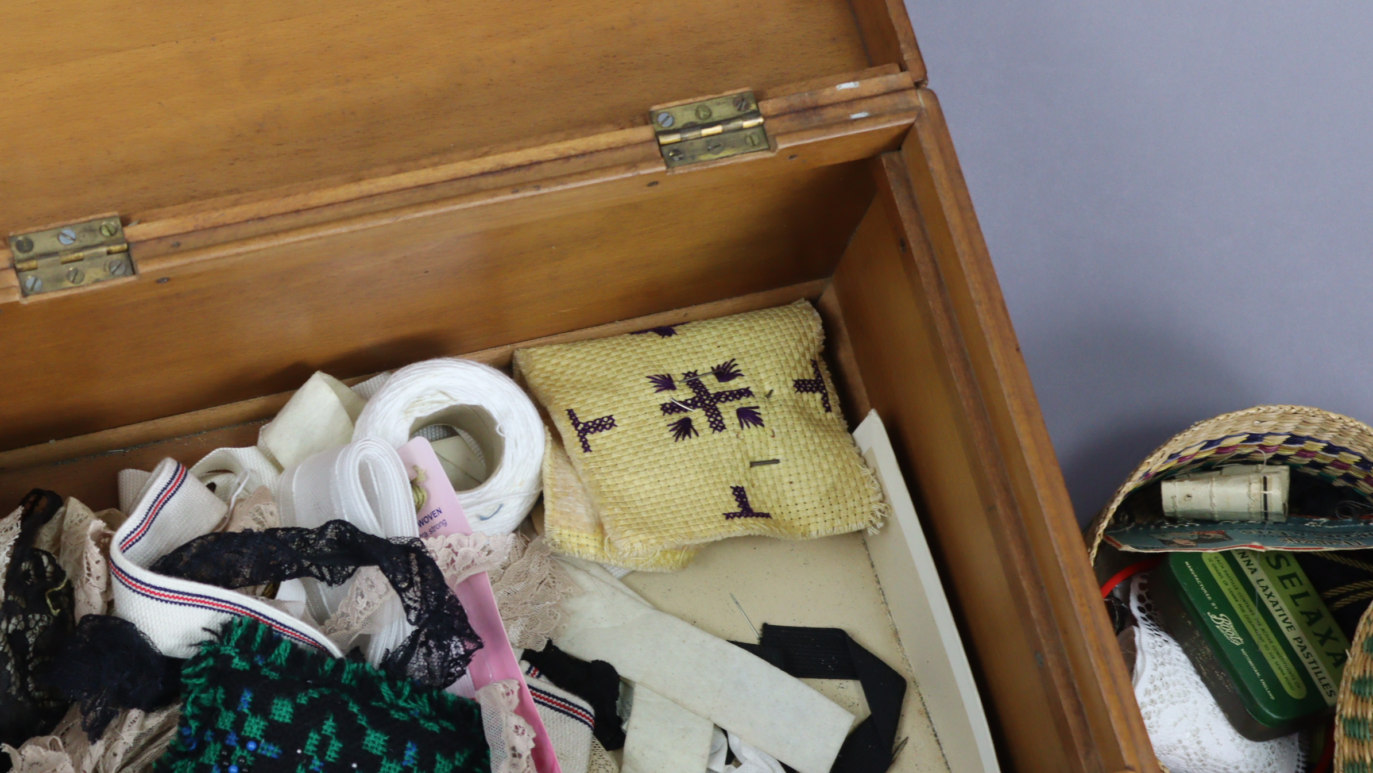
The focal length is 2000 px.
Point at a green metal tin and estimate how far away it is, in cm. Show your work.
Position in the image: (1257, 635)
Edge pixels: (1192, 553), (1319, 714)
Apparent size = sqrt((1319 - 1192)^2 + (714 - 553)^2) = 205 px
Real size ≈ 7.6 cm
Depth = focal length * real size / apparent size = 2000 * 7.6 / 205 = 74.1 cm
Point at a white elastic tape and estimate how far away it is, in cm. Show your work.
Position in the image: (702, 673)
Edge pixels: (561, 563), (839, 747)
Apparent size = sqrt((839 - 561)^2 + (747 - 563)^2) = 333 px
Real size ≈ 12.5 cm
Depth = focal length * real size / apparent size = 2000 * 12.5 / 333 = 75.1 cm
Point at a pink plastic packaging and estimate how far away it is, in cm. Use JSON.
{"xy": [493, 669], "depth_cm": 71.0}
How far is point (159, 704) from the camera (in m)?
0.676
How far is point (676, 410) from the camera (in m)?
0.751
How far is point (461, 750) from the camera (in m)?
0.673
